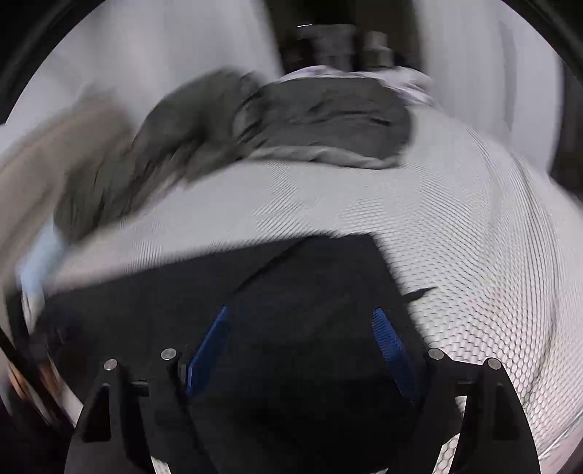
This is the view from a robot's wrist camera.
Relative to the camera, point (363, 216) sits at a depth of 33.3 cm.
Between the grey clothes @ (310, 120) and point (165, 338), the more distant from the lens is the grey clothes @ (310, 120).
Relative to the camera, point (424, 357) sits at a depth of 6.8 cm.
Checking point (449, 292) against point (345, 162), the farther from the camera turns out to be point (345, 162).
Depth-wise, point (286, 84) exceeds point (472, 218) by 51.5 cm.
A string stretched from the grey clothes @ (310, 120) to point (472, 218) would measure 53.4 cm.
